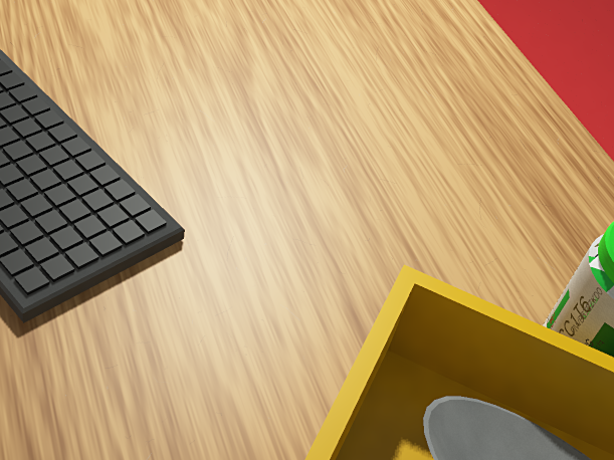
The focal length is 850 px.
what's the real distance the spot at pixel (28, 206) to the spot at pixel (310, 403)
Tell me briefly.
Answer: Estimated: 24.2 cm.
what's the real distance the spot at pixel (39, 156) to the spot at pixel (542, 351)
Tell me briefly.
Answer: Estimated: 38.7 cm.
what's the real distance the spot at pixel (204, 315) to the spot at pixel (606, 387)
Tell me briefly.
Answer: Estimated: 26.2 cm.
camera to the spot at pixel (310, 403) distance pls
Tell me briefly.
Answer: I'd estimate 54.3 cm.
